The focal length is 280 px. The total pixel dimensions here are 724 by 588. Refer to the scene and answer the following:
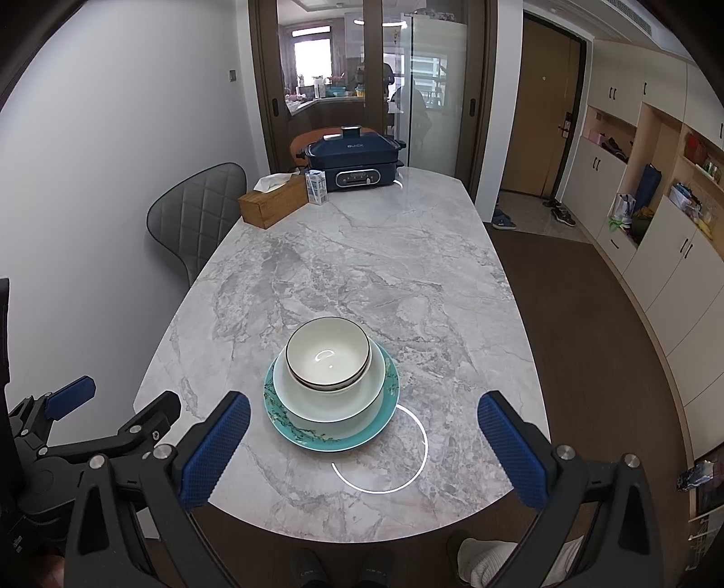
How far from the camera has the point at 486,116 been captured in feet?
4.68

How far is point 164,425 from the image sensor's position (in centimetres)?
11.1

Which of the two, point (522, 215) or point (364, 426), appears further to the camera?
point (522, 215)

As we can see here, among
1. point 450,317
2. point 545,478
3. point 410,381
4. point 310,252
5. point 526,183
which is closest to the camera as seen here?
point 545,478

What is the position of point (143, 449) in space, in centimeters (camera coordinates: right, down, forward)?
(-9.9, 6.1, 8.5)

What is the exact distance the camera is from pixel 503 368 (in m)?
0.46

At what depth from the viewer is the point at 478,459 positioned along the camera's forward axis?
353 millimetres

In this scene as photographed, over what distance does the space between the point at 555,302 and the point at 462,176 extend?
3.856ft

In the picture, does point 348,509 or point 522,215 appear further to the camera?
point 522,215

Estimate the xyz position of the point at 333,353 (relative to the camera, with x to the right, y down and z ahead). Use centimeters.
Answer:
(-4.1, 5.5, 37.9)

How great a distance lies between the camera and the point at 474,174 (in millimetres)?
1794

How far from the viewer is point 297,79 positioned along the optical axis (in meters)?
1.40

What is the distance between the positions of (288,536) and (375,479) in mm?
157

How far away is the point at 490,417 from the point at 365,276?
0.53 metres

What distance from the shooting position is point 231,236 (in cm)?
76.7

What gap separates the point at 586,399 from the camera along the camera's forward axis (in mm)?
1119

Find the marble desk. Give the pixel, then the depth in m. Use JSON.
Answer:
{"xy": [362, 272], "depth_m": 0.630}

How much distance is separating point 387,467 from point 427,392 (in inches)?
5.54
